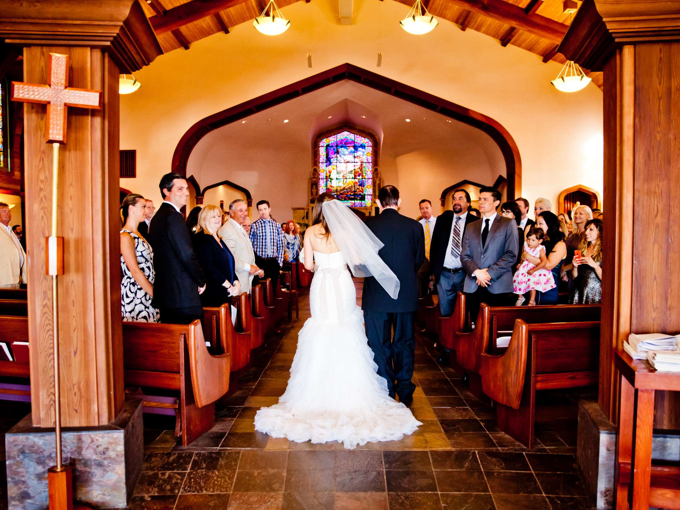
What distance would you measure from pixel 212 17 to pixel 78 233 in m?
7.92

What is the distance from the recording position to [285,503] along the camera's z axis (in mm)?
2114

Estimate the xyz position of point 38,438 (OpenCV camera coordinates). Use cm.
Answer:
(-130, 79, 209)

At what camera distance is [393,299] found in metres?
3.26

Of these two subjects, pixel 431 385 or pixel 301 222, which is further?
pixel 301 222

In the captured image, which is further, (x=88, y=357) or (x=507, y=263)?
(x=507, y=263)

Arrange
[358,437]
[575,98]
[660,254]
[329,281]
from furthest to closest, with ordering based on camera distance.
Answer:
[575,98]
[329,281]
[358,437]
[660,254]

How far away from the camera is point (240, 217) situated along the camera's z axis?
15.6ft

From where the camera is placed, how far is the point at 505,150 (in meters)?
9.18

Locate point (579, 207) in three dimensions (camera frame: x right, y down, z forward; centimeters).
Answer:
(232, -46, 458)

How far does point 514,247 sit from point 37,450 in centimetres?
325

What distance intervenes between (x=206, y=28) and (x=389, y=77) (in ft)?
11.7

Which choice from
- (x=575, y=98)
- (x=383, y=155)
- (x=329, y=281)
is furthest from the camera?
(x=383, y=155)

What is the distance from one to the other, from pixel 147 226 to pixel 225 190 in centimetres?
799

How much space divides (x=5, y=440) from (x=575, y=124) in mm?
9394

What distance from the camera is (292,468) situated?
2401 millimetres

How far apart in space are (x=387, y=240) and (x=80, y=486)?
2.17 metres

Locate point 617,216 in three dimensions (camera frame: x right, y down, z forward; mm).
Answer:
(1210, -168, 2057)

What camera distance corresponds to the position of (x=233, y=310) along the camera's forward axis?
12.3 ft

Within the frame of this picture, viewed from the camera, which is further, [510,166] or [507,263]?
[510,166]

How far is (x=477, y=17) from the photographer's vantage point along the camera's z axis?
8413 mm

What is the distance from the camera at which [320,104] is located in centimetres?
1258

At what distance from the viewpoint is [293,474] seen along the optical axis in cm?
235
